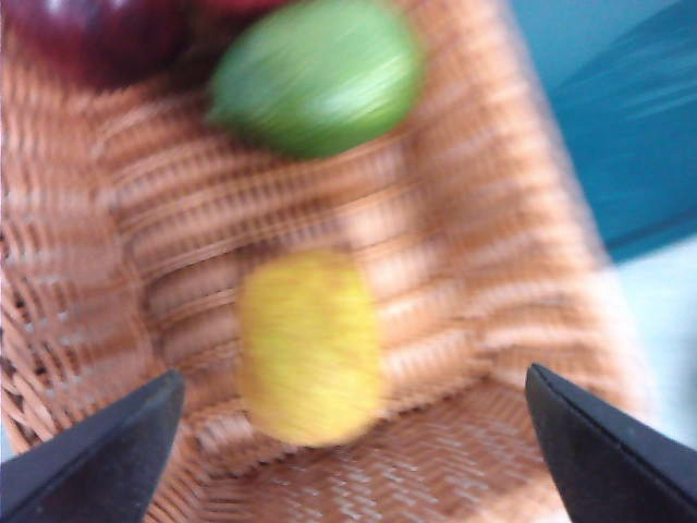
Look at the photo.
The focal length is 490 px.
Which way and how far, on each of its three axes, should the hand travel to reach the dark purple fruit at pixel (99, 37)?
left 9.0 centimeters / up 8.4 centimeters / forward 8.4 centimeters
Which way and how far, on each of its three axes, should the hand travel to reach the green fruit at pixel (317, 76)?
left 1.5 centimeters / up 7.1 centimeters / forward 8.6 centimeters
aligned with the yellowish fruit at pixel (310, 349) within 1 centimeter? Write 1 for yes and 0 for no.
0
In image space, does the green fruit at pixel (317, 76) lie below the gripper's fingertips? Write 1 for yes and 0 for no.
0
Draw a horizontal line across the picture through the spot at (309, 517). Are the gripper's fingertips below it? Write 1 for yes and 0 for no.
0
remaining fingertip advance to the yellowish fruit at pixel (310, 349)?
4.3 centimeters
